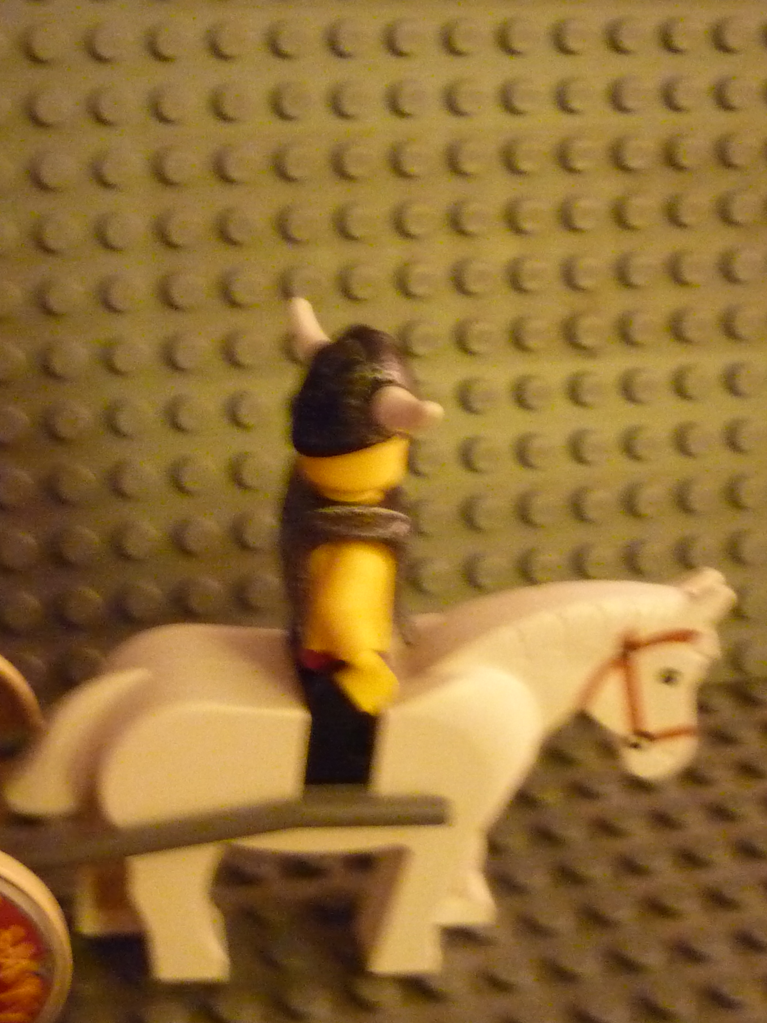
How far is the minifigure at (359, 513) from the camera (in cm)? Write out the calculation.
Edges: (365, 325), (347, 786)
Actual span: about 4.8 cm
Span in the image = sqrt((365 - 347)^2 + (786 - 325)^2) = 461 px
Focal length: about 1760 px
Depth = focal length * actual span / span in the image = 1760 * 4.8 / 461 = 18.3 cm
